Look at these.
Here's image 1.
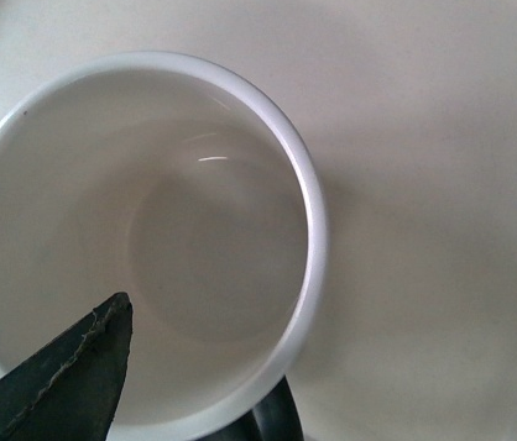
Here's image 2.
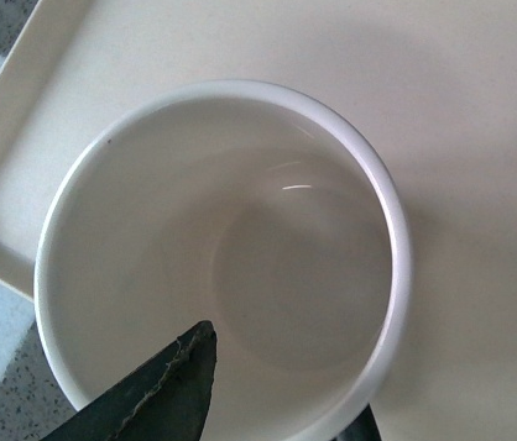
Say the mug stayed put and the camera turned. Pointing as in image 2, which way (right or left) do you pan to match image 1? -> Right.
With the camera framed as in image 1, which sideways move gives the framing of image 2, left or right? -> Left.
